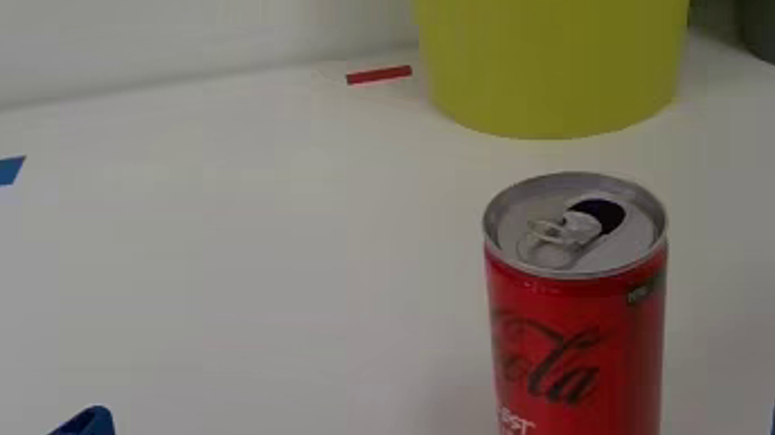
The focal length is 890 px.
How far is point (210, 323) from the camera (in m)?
0.396
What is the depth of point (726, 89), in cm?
55.1
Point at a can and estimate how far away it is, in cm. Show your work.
Position in the image: (577, 291)
Edge pixels: (494, 348), (661, 348)
Apparent size = 661 − 494 = 167 px
Actual size ≈ 4.8 cm
Distance from the camera = focal length × actual size ÷ apparent size = 890 × 4.8 ÷ 167 = 25.6 cm
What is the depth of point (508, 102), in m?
0.510
